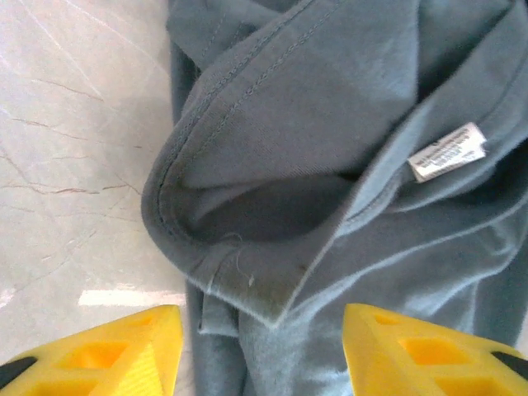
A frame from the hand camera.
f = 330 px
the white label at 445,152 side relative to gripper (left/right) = right
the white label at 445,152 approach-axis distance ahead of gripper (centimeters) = 5.2
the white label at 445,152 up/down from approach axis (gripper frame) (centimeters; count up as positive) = 3.4
